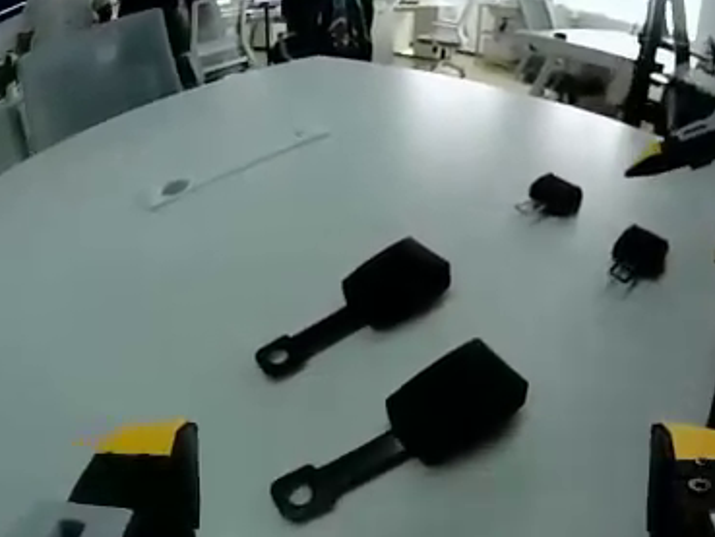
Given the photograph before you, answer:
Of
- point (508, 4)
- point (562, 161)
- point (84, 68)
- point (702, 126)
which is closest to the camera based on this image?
point (702, 126)

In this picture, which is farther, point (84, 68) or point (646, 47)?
point (84, 68)

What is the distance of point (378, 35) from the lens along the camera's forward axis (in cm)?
365.9

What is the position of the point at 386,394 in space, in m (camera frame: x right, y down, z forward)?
(0.017, 0.081, 0.256)

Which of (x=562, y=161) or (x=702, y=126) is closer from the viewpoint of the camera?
(x=702, y=126)

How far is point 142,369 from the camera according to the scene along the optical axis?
278 mm

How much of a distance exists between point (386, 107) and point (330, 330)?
52.2 centimetres

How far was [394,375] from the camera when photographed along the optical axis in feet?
0.876

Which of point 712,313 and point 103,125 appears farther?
point 103,125

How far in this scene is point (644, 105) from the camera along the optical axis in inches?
30.30

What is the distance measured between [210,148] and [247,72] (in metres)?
0.555

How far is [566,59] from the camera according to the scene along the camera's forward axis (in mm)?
1767

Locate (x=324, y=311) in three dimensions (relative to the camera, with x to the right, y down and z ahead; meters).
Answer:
(-0.026, 0.033, 0.319)

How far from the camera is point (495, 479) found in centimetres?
20.2

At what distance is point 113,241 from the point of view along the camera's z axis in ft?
1.353

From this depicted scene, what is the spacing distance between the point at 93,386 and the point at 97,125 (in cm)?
79.4

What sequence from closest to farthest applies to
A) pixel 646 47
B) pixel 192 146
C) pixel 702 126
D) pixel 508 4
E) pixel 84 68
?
pixel 702 126, pixel 192 146, pixel 646 47, pixel 84 68, pixel 508 4

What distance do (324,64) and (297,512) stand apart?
106.5 centimetres

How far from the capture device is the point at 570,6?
10.857ft

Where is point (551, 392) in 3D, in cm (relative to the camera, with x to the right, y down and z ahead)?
(12.4, 8.5, 24.1)

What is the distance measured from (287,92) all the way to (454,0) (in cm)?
458.8

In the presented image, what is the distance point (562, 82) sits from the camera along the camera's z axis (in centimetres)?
193.9

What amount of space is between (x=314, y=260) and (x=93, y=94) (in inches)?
35.79
